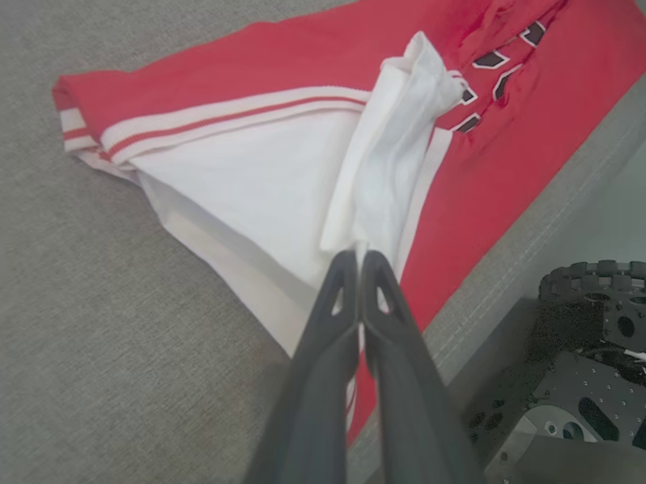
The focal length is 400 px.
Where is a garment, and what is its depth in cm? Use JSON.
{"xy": [370, 125], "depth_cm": 15.0}
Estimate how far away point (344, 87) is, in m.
0.19
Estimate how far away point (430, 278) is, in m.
0.22
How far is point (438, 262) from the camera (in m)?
0.22
